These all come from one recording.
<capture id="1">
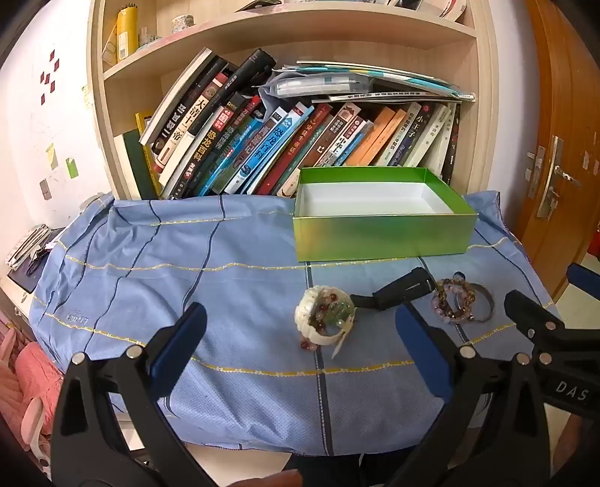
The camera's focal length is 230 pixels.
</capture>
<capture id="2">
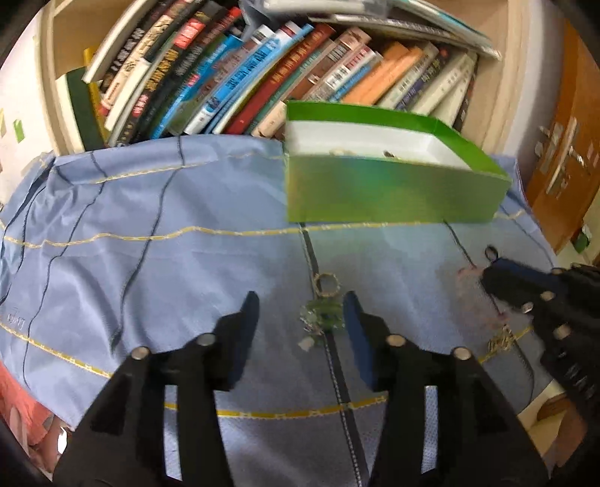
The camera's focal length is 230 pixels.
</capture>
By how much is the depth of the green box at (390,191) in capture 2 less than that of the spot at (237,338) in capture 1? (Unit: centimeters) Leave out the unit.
3.2
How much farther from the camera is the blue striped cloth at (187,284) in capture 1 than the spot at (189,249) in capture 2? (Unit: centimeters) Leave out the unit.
10.7
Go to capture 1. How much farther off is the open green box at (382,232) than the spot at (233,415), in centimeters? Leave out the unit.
13.7
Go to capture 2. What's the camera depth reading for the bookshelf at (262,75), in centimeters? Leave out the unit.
27.3
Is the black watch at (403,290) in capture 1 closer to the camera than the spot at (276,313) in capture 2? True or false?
false
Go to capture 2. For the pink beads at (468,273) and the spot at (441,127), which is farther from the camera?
spot at (441,127)
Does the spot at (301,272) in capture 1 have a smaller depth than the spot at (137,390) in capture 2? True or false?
false
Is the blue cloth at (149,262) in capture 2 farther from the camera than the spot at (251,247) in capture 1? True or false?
false
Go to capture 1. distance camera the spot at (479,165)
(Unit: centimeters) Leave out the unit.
34.7
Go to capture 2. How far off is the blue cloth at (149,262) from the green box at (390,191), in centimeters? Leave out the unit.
23.4
